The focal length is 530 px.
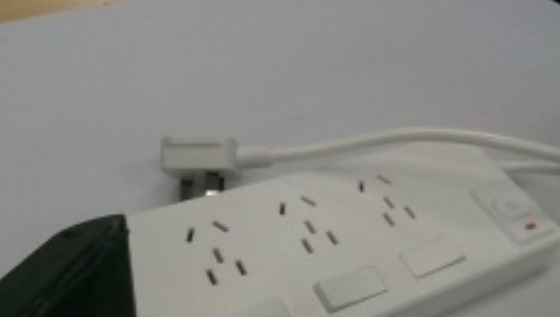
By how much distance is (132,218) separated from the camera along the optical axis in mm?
227

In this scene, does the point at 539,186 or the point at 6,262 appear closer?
the point at 6,262

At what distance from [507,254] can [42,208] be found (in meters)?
0.221

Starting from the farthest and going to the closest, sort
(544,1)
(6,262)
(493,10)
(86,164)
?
(544,1), (493,10), (86,164), (6,262)

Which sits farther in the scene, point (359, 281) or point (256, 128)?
point (256, 128)

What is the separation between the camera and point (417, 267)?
8.87 inches

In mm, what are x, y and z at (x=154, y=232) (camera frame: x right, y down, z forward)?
(-52, 31, 222)

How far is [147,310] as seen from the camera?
0.636 ft

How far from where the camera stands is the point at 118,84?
0.337 meters

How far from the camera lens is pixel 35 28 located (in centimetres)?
37.3

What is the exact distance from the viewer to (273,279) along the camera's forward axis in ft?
0.693

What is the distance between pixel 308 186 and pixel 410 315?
0.251 ft

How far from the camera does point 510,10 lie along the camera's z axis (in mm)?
502

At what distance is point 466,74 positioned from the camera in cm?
40.4

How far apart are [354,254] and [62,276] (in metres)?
0.168

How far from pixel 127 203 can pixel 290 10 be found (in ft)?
0.793

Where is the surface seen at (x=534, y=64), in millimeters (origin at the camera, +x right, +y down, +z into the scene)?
(207, -76, 430)

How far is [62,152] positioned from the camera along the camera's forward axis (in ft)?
0.938

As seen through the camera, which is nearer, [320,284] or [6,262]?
[320,284]

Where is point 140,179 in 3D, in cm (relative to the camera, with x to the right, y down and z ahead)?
(-7.3, 1.1, 27.8)

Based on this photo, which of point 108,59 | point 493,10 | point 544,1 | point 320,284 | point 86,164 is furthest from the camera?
point 544,1

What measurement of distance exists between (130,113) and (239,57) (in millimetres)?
96

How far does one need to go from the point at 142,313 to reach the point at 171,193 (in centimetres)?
8.9
